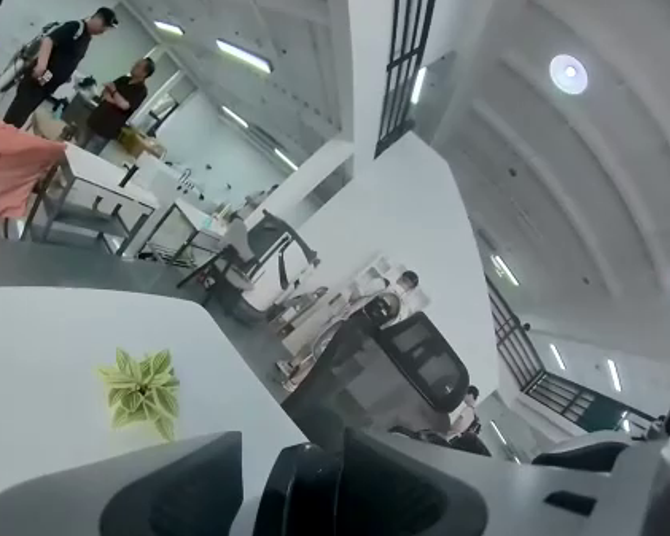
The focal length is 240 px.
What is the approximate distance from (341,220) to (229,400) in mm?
3566

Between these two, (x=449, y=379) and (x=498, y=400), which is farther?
(x=498, y=400)

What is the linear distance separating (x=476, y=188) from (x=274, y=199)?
20.163ft

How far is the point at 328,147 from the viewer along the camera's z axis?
299.0 centimetres

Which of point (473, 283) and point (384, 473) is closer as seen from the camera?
point (384, 473)

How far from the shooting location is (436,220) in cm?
369.1

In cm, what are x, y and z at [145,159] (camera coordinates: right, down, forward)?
(-337.3, -218.9, 355.6)

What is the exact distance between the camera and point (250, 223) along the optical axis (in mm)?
2565

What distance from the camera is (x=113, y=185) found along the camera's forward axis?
1.111 metres

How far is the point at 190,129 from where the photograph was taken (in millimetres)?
5755

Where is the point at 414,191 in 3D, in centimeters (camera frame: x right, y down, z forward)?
(124.8, -120.2, 378.5)

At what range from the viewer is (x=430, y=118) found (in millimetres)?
5213

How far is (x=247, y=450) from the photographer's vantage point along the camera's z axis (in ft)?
0.910

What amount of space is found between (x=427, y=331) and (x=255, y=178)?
6.268 meters

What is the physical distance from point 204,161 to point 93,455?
7367mm

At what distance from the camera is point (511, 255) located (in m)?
6.913

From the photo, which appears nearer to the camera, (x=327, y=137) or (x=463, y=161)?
(x=327, y=137)

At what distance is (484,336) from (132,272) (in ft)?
14.681

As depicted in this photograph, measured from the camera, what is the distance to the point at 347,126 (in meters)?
2.737

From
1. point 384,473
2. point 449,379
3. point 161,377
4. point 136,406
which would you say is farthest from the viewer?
point 449,379

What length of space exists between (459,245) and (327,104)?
2.781m

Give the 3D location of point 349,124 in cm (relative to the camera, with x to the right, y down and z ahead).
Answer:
(20.4, -165.3, 268.4)

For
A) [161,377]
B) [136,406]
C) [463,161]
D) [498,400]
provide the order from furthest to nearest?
[463,161] > [498,400] > [161,377] > [136,406]
